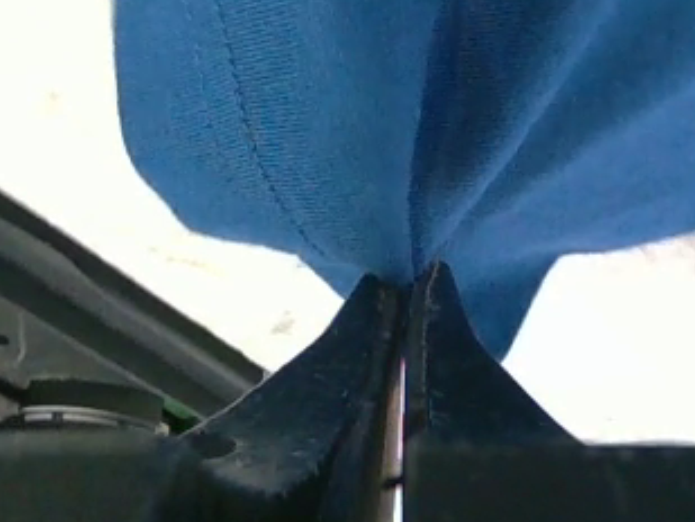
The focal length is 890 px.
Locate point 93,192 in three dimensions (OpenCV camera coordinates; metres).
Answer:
(-0.055, -0.015, 0.198)

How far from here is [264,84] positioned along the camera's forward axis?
16.0cm

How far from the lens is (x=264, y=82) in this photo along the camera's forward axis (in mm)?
160

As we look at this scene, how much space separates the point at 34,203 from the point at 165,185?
0.032m

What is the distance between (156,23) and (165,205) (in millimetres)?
52

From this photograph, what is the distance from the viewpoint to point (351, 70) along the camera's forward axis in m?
0.154

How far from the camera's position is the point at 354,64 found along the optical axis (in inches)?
6.01

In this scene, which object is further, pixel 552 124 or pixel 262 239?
pixel 262 239

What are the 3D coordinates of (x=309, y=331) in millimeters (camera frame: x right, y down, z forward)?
(-10, 18, 242)

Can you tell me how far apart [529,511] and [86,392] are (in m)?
0.223

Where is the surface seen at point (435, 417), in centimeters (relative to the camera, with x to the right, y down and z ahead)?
(0.8, 1.4, 8.4)

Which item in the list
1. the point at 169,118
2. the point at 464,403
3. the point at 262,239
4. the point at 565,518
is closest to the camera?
the point at 565,518

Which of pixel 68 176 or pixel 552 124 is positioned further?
pixel 68 176

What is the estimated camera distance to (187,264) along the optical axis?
0.218 metres

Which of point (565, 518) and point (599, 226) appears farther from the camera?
point (599, 226)

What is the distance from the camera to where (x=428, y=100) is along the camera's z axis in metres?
0.156

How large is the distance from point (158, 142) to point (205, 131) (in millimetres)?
13

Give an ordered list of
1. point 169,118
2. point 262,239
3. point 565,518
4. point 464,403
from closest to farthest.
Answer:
point 565,518 → point 464,403 → point 169,118 → point 262,239

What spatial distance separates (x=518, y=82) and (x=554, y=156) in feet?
0.069

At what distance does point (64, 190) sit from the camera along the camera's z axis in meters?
0.199

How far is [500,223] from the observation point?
0.603 feet

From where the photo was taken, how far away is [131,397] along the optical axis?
245 millimetres

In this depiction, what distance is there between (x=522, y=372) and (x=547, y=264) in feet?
0.185
